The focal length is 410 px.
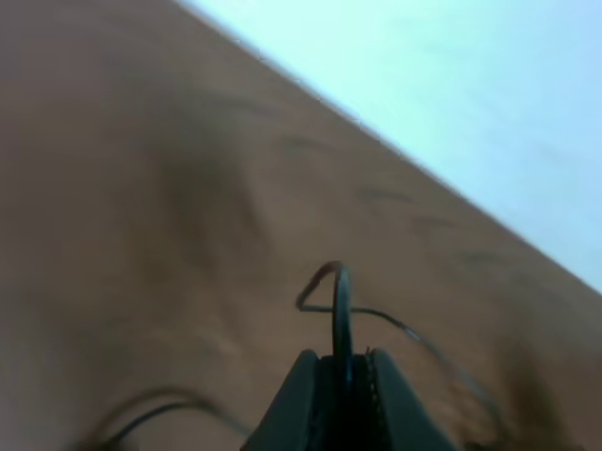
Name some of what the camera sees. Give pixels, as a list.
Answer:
- black cable (340, 301)

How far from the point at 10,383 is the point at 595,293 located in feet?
2.902

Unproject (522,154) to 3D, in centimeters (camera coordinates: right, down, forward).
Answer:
(30.7, -9.8, 53.4)

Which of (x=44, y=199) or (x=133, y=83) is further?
(x=133, y=83)

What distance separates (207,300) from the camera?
372 millimetres

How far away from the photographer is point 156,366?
1.097 feet

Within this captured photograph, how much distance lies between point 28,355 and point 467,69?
0.495 m

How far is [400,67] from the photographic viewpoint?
0.482 metres

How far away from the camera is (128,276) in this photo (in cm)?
34.8

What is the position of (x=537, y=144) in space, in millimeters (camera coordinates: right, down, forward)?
(316, -109, 513)

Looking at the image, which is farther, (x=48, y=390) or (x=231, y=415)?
(x=231, y=415)

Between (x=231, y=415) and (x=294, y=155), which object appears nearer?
(x=231, y=415)

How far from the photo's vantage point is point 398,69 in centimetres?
48.5

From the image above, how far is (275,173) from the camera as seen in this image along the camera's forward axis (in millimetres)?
455

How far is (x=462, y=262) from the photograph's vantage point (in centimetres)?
56.4

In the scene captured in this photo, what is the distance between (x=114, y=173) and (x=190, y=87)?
0.129 meters

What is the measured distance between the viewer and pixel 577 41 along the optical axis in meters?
0.394

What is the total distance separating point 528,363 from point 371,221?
12.91 inches
